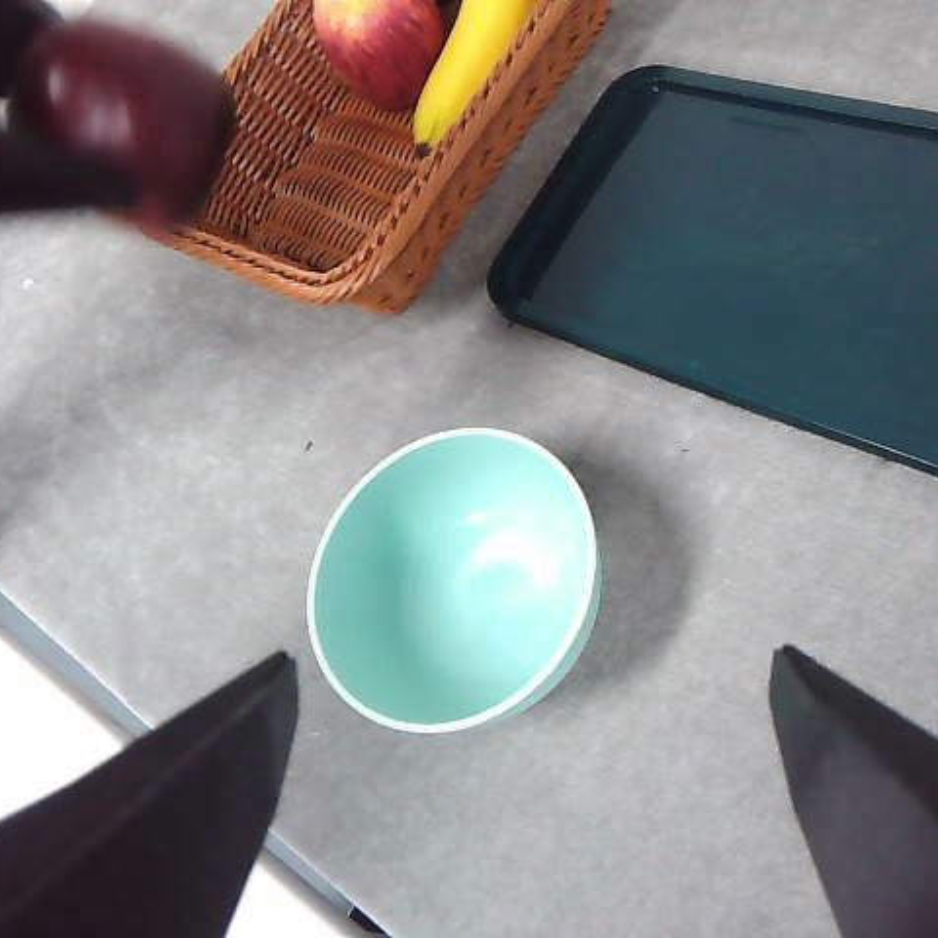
Where's the dark flat tray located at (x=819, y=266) relative to the claw, left or right? Tell me briefly.
From what I can see, right.

Where's the basket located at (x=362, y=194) relative to the claw, left or right? Tell me briefly.
From what I can see, left.

Where's the bowl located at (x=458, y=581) relative to the claw, left or right? Tell me briefly.
From what I can see, left.

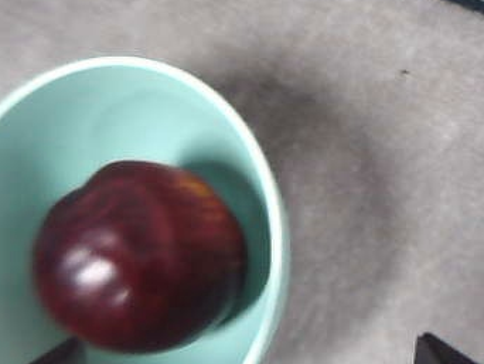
Where's the plum relative to the claw, left or right? Tell me briefly.
From what I can see, left.

